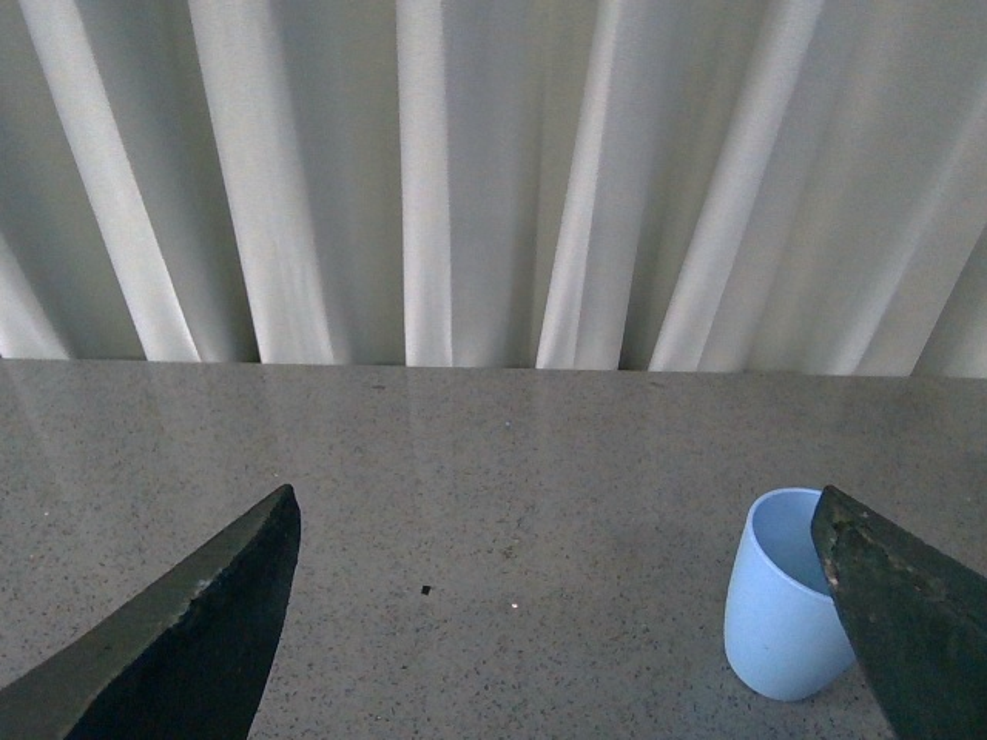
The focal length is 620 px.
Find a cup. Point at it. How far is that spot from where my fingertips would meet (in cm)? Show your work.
Where the fingertips would meet: at (547, 509), depth ≈ 10.2 cm
Cup: at (787, 643), depth ≈ 30.7 cm
Forward = object depth − fingertip depth = 30.7 − 10.2 = 20.5 cm
Right of the fingertips ≈ 13.9 cm
Down from the fingertips ≈ 11.1 cm
Total distance = √(forward² + right² + down²) = √(20.5² + 13.9² + 11.1²) = 27.1 cm
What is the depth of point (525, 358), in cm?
66.1
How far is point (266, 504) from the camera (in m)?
0.090
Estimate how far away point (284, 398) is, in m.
0.580
